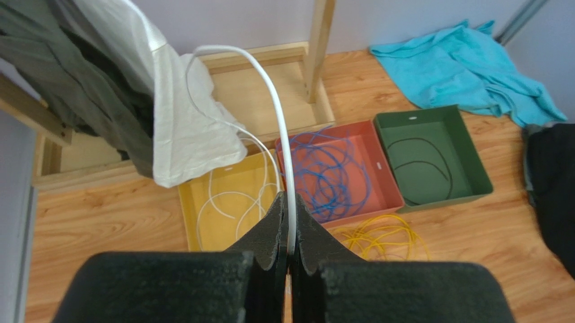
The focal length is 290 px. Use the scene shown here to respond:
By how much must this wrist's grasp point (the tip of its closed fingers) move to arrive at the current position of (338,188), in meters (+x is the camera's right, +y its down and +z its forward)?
(0.095, 0.029, 0.437)

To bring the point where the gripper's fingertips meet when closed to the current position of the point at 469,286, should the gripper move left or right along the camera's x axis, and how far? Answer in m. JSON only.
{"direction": "right", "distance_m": 0.020}

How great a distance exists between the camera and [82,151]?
58.4 cm

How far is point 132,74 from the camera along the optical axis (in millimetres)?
294

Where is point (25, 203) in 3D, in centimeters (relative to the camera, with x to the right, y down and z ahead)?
(-49.4, 7.3, 53.7)

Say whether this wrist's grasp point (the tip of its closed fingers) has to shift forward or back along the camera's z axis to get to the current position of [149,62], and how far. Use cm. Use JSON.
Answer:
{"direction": "forward", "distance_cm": 10.5}

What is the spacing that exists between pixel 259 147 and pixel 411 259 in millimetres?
355

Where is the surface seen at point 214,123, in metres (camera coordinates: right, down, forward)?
(-0.092, -0.049, 0.349)

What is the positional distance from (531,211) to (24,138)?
102.1 cm

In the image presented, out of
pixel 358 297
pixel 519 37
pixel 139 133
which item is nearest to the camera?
pixel 358 297

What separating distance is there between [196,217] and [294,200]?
0.47 metres

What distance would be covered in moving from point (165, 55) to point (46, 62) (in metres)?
0.11

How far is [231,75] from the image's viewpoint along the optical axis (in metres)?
0.68

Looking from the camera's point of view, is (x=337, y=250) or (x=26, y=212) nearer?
(x=337, y=250)

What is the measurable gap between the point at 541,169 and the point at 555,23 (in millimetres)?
372

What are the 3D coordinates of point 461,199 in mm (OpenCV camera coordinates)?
(318, 67, 542)

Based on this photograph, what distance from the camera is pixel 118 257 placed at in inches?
1.30

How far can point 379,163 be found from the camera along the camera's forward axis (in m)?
0.57

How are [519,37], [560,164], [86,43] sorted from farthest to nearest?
[519,37] → [560,164] → [86,43]

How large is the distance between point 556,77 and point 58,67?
0.96m

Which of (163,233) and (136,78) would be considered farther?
(163,233)

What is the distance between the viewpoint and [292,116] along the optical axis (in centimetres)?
64.1

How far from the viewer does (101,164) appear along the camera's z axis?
0.57 meters

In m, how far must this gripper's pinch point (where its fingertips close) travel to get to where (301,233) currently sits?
0.06

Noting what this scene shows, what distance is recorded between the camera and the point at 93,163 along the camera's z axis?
57.5 cm

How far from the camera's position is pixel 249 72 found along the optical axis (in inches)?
26.80

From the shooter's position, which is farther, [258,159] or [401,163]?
[401,163]
